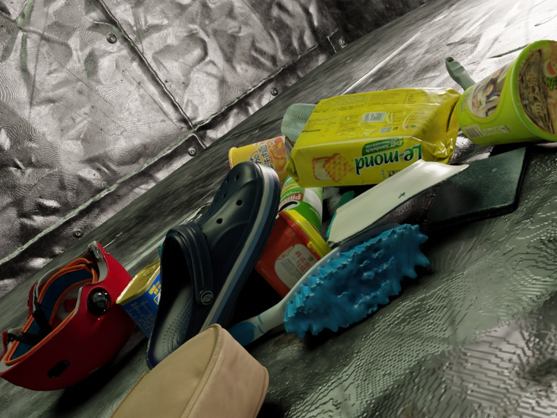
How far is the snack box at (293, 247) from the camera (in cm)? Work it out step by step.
Edge pixels: (260, 275), (311, 224)
True size across the line of sight ≈ 8.3 cm
Size in pixels = √((311 − 260)² + (275 − 224)²) = 72 px
Focal length ≈ 530 px
Distance = focal length × true size ÷ size in pixels = 530 × 8.3 ÷ 72 = 61.1 cm
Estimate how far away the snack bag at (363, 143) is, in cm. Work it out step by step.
Edge pixels: (292, 148), (459, 128)
True size across the line of sight ≈ 23.7 cm
Size in pixels = √((459 − 292)² + (148 − 128)²) = 168 px
Distance = focal length × true size ÷ size in pixels = 530 × 23.7 ÷ 168 = 74.8 cm
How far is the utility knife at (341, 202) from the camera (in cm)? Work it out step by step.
Edge pixels: (353, 191), (327, 243)
True size across the line of sight ≈ 8.3 cm
Size in pixels = √((353 − 327)² + (243 − 191)²) = 58 px
Distance = focal length × true size ÷ size in pixels = 530 × 8.3 ÷ 58 = 75.8 cm
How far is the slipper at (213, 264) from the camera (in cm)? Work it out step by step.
Edge pixels: (252, 161), (152, 368)
True size across the line of sight ≈ 25.0 cm
Size in pixels = √((252 − 152)² + (368 − 161)²) = 230 px
Distance = focal length × true size ÷ size in pixels = 530 × 25.0 ÷ 230 = 57.6 cm
